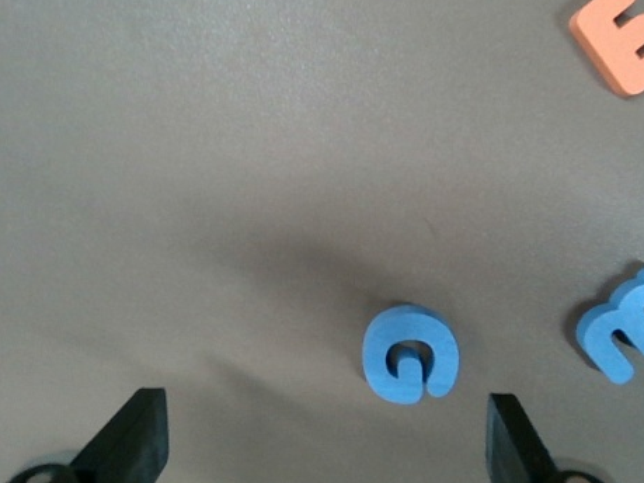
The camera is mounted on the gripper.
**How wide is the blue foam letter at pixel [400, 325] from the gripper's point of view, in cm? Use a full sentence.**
The real width of the blue foam letter at pixel [400, 325] is roughly 3.1 centimetres.

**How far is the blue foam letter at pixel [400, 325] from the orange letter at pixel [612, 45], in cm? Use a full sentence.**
The distance separating the blue foam letter at pixel [400, 325] and the orange letter at pixel [612, 45] is roughly 10.9 centimetres.

